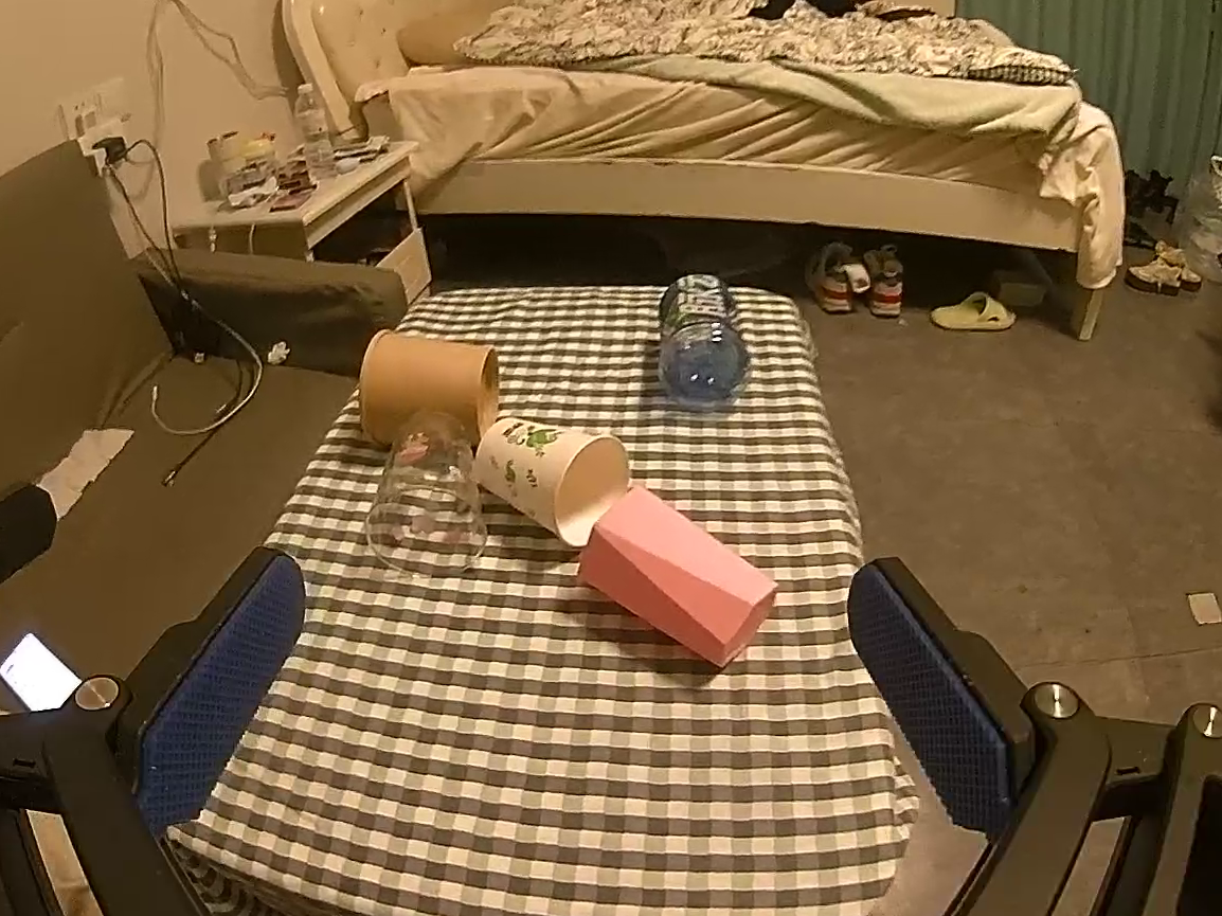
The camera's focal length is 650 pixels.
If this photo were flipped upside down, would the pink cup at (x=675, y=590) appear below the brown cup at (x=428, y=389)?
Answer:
no
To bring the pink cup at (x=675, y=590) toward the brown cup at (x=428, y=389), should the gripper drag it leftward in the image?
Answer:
yes
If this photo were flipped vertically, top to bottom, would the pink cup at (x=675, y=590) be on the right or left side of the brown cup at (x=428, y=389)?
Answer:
right
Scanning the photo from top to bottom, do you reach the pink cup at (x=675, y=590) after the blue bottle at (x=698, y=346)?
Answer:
yes
